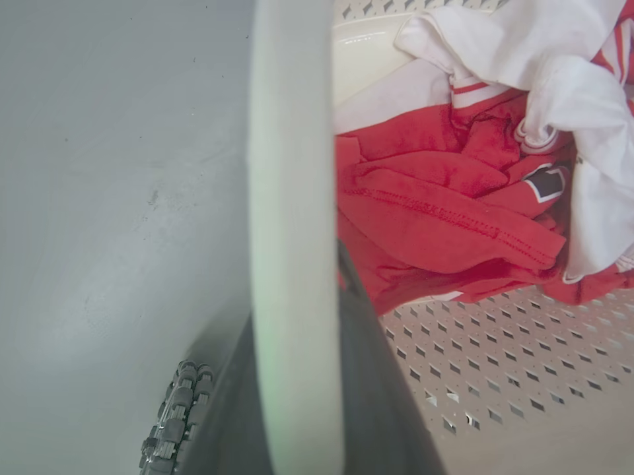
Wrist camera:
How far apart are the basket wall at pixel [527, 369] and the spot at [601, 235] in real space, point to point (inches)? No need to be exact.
4in.
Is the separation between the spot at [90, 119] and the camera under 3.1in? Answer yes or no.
No.
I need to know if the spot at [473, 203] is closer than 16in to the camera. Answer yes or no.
Yes.
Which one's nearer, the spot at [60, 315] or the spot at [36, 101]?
The spot at [36, 101].
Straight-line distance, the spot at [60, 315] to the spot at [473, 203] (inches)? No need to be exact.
11in.
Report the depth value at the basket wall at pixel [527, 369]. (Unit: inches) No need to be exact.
7in.
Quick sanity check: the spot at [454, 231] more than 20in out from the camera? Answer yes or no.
No.
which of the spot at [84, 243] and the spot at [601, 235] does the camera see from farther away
The spot at [84, 243].
